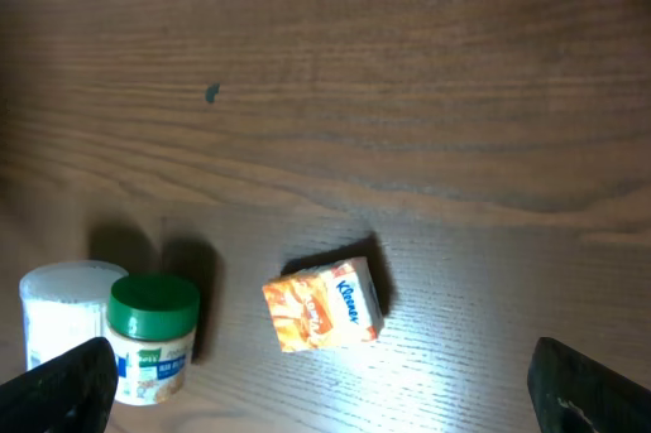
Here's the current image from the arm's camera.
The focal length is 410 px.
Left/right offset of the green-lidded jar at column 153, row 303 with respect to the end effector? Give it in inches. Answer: Something like 4.7 inches to the left.
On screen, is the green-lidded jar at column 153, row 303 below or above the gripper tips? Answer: In the picture, the green-lidded jar at column 153, row 303 is above the gripper tips.
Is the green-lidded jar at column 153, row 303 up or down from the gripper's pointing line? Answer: Go down.
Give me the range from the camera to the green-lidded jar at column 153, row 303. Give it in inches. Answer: 11.7 inches from the camera.
